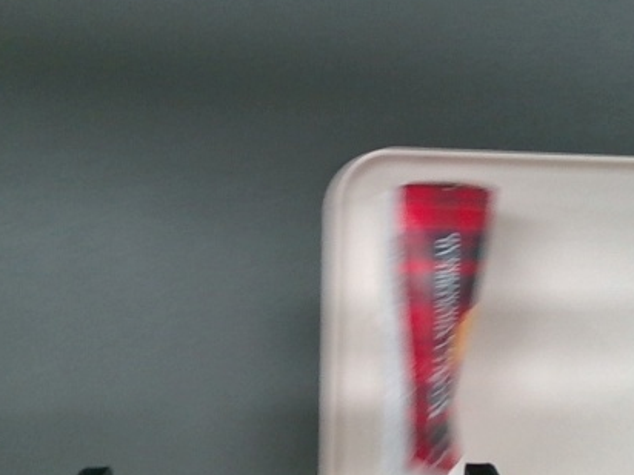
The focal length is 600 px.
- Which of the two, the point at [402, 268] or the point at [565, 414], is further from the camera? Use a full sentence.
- Of the point at [402, 268] and the point at [565, 414], the one sitting further away is the point at [565, 414].
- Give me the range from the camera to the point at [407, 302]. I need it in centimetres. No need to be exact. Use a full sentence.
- The camera is separated from the point at [407, 302] by 25 cm.
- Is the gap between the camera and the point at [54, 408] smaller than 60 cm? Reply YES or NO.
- YES
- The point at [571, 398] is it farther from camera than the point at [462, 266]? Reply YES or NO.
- YES
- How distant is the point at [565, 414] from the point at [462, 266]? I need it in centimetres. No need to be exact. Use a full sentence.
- The actual distance between the point at [462, 266] and the point at [565, 414] is close to 17 cm.
